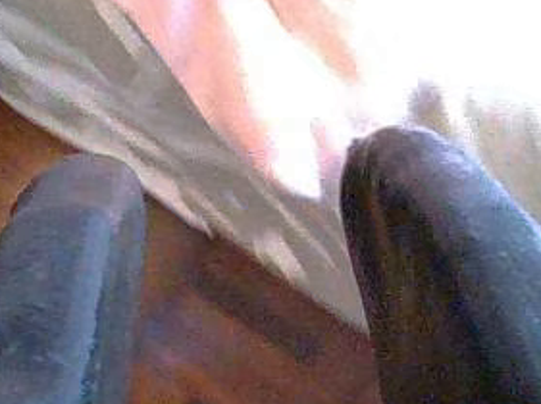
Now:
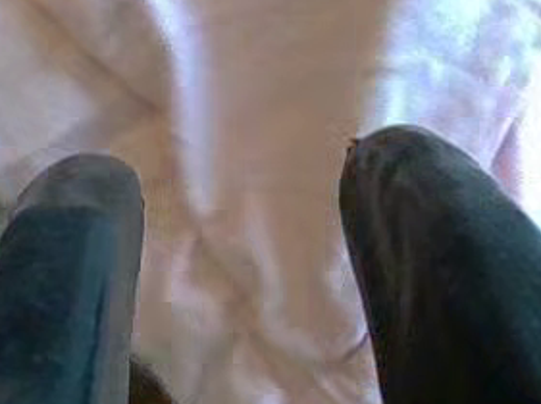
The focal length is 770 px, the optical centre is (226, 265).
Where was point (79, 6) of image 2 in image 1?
out of view
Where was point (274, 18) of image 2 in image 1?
out of view
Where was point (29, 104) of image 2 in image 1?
out of view
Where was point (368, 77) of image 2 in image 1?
out of view
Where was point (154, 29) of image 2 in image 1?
out of view
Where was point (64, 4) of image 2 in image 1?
out of view
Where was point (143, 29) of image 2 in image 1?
out of view
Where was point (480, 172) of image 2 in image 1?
on the gripper
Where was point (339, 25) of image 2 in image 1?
out of view
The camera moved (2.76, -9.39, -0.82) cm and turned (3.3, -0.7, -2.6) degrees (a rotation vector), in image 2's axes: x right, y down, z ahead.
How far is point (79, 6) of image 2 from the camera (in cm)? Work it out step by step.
Match in image 1: out of view, so can't triangulate
Depth by eye ~ 21.4 cm
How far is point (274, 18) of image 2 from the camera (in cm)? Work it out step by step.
Match in image 1: out of view, so can't triangulate
Depth by eye ~ 20.0 cm
